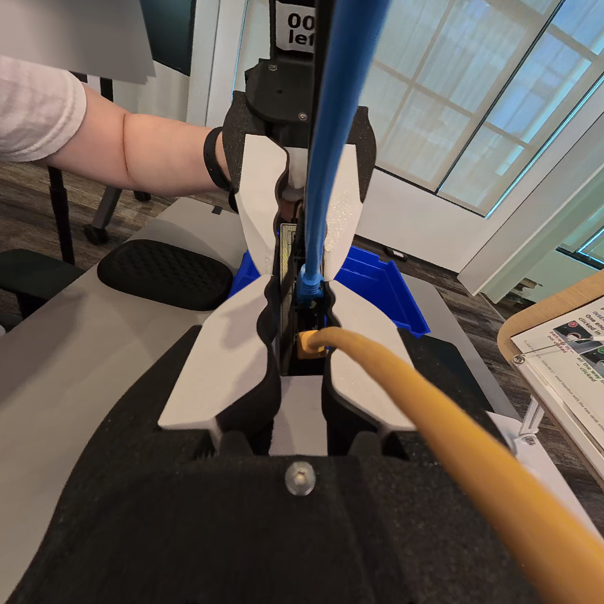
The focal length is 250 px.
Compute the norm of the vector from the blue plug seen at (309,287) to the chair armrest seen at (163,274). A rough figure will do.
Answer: I'd say 35cm.
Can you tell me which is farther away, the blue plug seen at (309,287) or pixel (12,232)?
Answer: Pixel (12,232) lies farther out.
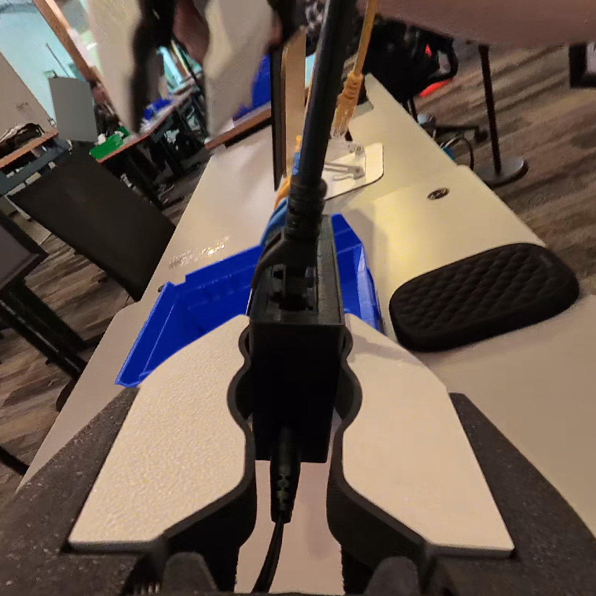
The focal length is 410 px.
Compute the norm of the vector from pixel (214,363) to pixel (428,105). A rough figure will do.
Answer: I'd say 372cm.
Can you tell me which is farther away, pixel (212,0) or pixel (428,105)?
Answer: Pixel (428,105) lies farther out.
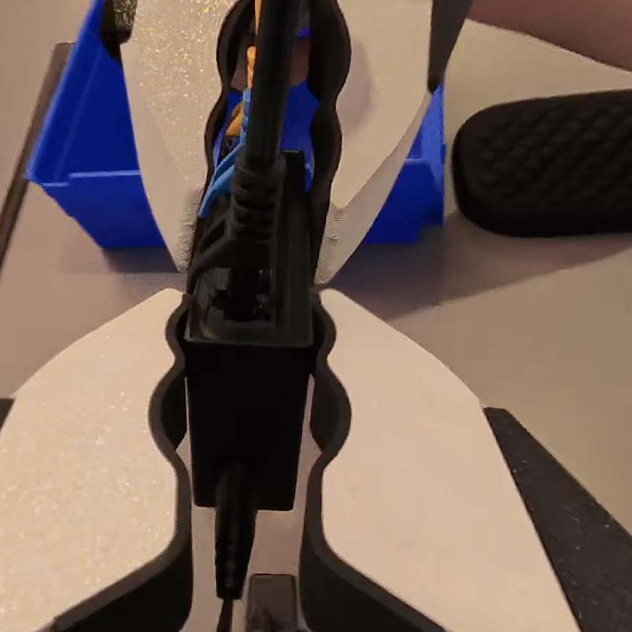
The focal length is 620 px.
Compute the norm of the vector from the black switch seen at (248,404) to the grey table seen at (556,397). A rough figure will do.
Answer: I'd say 34cm.
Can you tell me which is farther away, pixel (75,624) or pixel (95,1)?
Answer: Pixel (95,1) lies farther out.
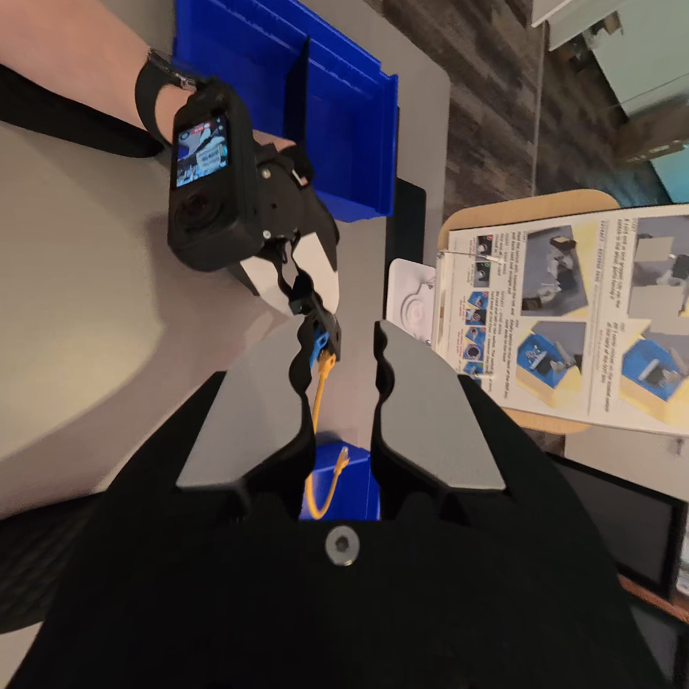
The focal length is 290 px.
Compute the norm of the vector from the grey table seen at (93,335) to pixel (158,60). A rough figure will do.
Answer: I'd say 28cm.
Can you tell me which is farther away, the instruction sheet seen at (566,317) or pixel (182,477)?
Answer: The instruction sheet seen at (566,317) lies farther out.
